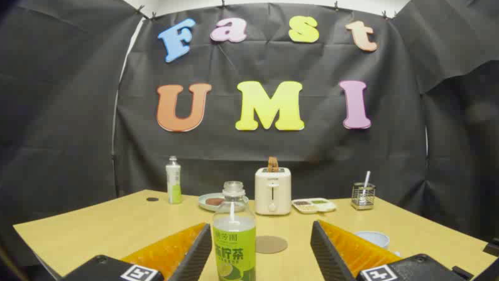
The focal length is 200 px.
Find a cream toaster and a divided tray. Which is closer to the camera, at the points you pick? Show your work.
Cream toaster: at (273, 190), depth ≈ 61.3 cm
Divided tray: at (314, 205), depth ≈ 68.7 cm
Comparison: 61.3 < 68.7
Answer: cream toaster
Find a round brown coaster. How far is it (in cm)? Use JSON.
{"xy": [271, 244], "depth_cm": 39.4}
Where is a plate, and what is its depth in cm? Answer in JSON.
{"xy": [203, 205], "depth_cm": 65.8}
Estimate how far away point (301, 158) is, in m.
0.930
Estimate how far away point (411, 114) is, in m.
0.889
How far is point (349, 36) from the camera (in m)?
0.972
